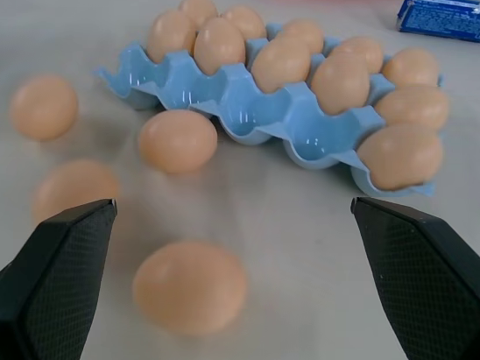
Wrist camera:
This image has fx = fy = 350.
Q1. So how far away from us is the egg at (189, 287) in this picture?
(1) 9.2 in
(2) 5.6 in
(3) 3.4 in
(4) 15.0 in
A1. (2)

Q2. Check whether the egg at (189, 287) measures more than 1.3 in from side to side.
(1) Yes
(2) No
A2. (1)

